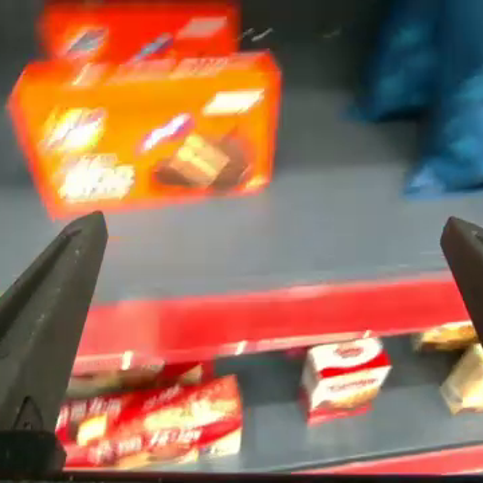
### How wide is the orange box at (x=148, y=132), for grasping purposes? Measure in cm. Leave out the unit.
11.0

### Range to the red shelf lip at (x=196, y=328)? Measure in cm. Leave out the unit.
31.2

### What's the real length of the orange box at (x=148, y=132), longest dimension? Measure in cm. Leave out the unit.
19.2

